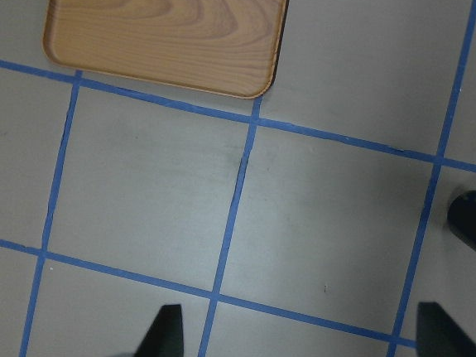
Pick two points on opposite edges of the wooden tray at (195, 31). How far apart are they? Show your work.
True span ≈ 31.4 cm
Opposite edges: (44, 36), (280, 36)
Apparent span = 280 - 44 = 236 px
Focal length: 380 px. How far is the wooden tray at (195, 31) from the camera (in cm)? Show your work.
Distance from the camera = focal length × true span / apparent span = 380 × 31.4 / 236 = 50.6 cm
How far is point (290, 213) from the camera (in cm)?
50.1
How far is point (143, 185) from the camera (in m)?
0.511
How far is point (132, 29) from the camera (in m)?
0.503
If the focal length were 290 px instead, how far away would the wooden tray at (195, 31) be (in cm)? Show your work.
Distance from the camera = focal length × true span / apparent span = 290 × 31.4 / 236 = 38.6 cm
